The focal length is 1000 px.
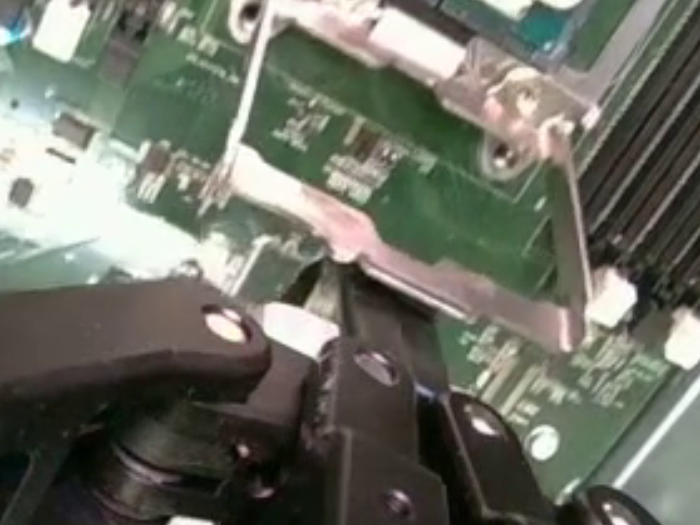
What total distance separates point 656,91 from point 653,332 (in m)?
0.047

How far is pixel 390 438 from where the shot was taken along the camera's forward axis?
0.113m

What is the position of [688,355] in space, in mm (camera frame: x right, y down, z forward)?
(69, 19, 205)

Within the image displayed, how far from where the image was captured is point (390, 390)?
0.125 m

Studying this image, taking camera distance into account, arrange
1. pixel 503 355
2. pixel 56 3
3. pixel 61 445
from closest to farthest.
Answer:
pixel 61 445 → pixel 56 3 → pixel 503 355

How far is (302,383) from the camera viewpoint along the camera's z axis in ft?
0.399

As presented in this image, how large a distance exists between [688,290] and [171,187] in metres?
0.107

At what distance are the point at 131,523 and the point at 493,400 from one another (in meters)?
0.132

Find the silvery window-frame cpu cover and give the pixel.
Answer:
(279, 202)

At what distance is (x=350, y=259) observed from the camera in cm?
15.6

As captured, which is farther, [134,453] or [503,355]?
[503,355]

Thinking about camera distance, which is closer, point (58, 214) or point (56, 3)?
point (56, 3)

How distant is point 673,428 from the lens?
223mm

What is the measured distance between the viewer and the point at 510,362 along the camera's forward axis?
0.222 meters

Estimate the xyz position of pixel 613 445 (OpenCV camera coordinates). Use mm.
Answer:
(62, 43, 234)

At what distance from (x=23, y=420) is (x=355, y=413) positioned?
4.0 cm

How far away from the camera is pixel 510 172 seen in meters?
0.203

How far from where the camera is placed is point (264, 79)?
19.2 cm
